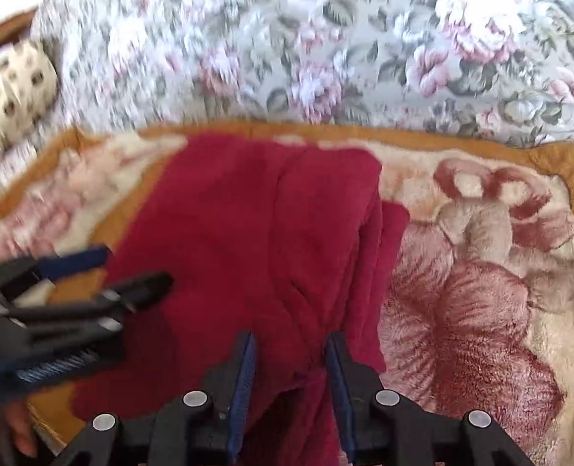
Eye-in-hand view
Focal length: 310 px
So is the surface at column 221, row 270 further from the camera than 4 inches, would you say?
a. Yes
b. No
a.
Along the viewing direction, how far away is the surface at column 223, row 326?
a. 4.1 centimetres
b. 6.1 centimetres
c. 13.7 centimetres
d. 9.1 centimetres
c.
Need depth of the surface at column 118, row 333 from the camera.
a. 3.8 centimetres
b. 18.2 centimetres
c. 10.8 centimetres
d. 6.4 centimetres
c.
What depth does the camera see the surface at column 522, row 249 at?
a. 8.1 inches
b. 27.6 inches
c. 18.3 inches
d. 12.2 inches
a.
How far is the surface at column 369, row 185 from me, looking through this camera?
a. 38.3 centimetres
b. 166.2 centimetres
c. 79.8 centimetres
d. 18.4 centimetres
d.
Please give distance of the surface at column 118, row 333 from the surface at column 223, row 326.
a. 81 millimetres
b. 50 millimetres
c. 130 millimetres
b.
